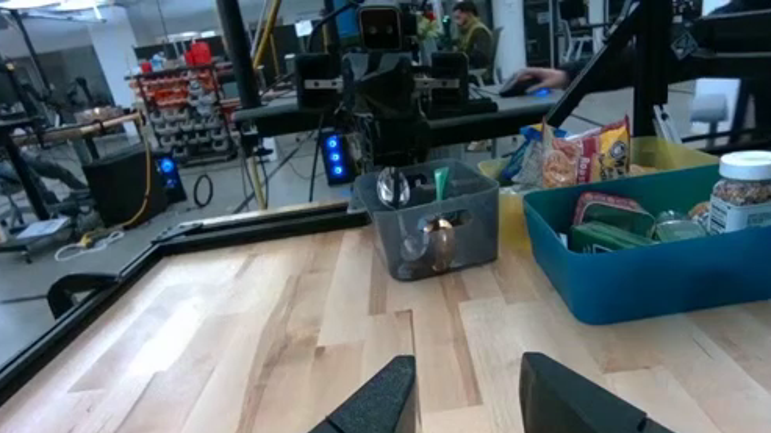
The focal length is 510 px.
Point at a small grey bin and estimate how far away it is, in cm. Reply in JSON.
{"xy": [419, 258], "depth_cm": 53.6}
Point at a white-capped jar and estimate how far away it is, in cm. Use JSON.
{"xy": [749, 193], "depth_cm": 39.8}
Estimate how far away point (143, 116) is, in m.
4.467
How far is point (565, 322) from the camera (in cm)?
42.8
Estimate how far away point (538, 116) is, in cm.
114.3
